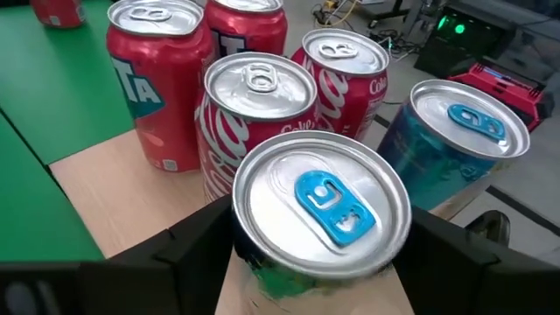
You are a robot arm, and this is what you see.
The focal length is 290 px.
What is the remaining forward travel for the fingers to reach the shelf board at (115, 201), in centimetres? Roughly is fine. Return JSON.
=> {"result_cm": 9}
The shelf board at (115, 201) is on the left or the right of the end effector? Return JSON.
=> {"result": "left"}
